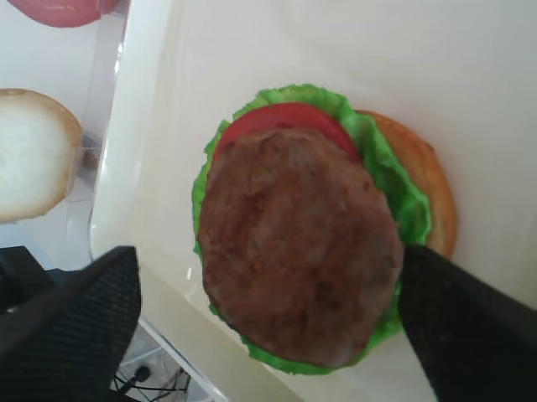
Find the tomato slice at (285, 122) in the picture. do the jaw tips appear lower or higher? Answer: lower
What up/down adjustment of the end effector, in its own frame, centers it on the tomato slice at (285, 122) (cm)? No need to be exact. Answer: up: 3 cm
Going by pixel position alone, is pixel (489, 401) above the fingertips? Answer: no
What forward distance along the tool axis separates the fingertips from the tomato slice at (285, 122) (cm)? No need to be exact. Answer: 6 cm
